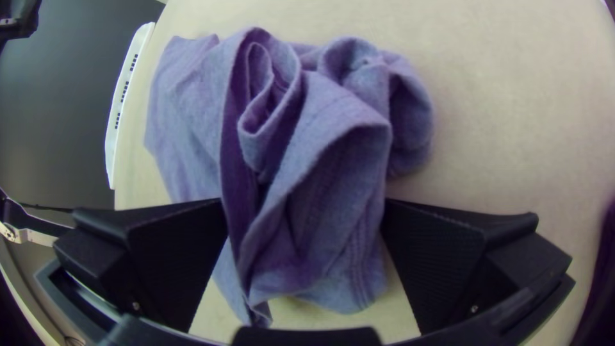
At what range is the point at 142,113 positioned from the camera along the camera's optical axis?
0.299 m

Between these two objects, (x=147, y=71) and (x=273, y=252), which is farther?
(x=147, y=71)

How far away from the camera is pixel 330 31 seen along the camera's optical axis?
0.126 meters

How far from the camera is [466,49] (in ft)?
0.277

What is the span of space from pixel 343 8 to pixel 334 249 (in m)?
0.139

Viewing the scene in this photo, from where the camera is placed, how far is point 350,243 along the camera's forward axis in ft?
0.260

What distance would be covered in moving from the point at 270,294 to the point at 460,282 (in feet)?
0.259

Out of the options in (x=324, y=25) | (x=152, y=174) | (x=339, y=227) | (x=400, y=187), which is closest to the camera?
(x=339, y=227)

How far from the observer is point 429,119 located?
0.087 m

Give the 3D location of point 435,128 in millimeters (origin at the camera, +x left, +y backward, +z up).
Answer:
(-61, -93, 9)

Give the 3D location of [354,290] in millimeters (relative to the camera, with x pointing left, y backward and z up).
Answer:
(-20, -80, -63)

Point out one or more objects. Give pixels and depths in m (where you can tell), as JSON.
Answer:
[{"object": "white basket", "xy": [121, 105], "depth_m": 0.430}, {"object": "counter", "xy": [512, 116]}, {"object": "blue-purple shirt", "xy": [319, 147]}]

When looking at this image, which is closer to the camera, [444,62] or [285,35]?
[444,62]

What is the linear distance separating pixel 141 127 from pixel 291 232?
1.167 feet

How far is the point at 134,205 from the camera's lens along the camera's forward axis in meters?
0.306

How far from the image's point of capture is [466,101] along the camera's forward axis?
0.085 meters

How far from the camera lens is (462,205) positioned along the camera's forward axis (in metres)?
0.083

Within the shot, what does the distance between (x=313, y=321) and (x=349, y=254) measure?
85 millimetres
